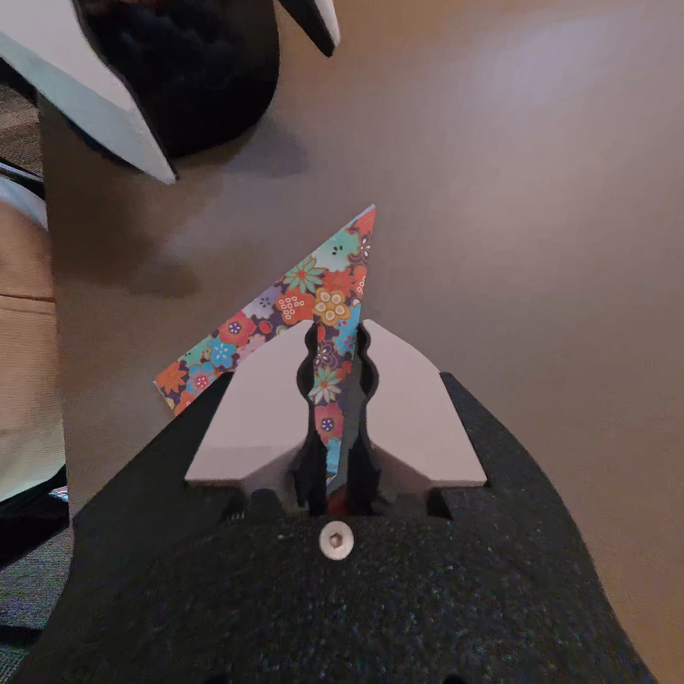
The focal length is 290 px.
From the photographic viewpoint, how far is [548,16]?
0.139 m

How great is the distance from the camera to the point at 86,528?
15.8cm

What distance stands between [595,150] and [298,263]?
153 millimetres

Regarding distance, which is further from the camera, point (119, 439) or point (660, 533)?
point (119, 439)

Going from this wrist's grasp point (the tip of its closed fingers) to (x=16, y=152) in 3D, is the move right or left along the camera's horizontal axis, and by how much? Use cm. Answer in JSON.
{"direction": "left", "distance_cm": 118.3}

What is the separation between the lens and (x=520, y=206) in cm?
14.0

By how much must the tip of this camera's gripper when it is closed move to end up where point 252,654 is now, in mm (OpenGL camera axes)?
(-10, -50, 106)

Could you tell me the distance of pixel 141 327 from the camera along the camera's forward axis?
16.4 cm

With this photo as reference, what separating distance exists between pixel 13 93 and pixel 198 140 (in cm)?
163.8

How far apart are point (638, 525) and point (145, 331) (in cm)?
26.6

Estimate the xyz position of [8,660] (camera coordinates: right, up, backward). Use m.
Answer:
(-0.252, -0.240, -0.217)

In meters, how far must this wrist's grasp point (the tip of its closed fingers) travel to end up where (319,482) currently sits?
0.083

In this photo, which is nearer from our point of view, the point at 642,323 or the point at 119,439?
the point at 642,323

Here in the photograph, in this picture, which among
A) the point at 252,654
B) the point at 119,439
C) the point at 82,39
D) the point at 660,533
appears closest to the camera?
the point at 252,654

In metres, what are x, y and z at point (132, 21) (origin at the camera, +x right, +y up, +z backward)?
(-0.105, 0.160, -0.143)

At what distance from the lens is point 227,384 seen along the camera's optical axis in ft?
0.293

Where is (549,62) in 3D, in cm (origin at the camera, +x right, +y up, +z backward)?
(10.1, 13.5, -13.9)

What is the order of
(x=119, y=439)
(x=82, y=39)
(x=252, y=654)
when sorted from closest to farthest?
1. (x=252, y=654)
2. (x=82, y=39)
3. (x=119, y=439)

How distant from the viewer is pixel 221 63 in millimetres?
139

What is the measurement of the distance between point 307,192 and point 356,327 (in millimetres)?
77

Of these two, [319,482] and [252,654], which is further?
[319,482]

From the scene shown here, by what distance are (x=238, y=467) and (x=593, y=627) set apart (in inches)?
2.66

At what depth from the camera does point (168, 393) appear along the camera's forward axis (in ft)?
0.528

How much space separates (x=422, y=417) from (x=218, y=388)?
0.061 metres

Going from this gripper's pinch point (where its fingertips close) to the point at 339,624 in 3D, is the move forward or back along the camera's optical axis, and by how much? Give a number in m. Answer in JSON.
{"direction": "back", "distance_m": 0.104}

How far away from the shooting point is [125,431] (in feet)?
0.538

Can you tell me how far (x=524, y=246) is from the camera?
0.140 m
